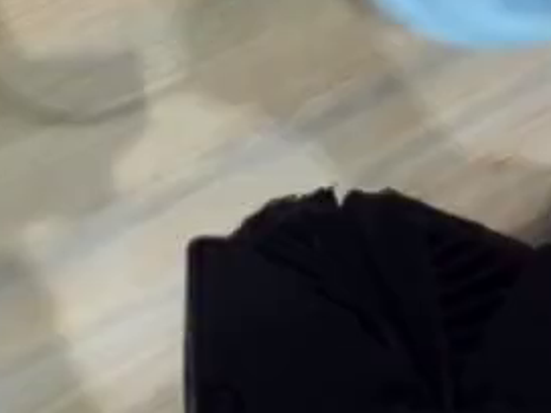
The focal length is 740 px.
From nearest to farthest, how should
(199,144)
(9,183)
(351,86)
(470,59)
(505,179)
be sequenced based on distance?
1. (9,183)
2. (199,144)
3. (351,86)
4. (470,59)
5. (505,179)

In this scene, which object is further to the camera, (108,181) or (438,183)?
(438,183)

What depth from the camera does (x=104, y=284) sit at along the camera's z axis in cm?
37.0

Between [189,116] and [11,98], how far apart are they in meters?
0.093

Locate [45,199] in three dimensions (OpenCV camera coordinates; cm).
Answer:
(-10.8, -0.3, 33.6)

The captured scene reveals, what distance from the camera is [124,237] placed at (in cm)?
36.9

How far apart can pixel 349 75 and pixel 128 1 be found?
0.145 m

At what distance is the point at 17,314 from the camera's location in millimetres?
347

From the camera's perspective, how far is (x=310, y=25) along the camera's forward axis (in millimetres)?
397

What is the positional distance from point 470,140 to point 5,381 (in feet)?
1.067

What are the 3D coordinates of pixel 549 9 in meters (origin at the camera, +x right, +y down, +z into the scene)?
(0.122, -0.089, 0.347)

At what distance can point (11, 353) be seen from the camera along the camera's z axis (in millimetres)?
351

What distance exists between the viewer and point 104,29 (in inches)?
12.82

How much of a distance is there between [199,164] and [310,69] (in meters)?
0.083

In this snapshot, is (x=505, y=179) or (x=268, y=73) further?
(x=505, y=179)

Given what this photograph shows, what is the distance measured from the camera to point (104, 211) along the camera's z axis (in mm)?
357

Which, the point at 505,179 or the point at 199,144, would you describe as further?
the point at 505,179

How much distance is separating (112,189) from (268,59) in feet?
0.352

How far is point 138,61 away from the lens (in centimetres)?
34.2

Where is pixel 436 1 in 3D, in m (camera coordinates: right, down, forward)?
(0.075, -0.097, 0.355)

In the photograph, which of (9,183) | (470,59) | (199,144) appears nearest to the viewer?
(9,183)

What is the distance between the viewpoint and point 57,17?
311 millimetres

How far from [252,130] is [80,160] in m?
0.099
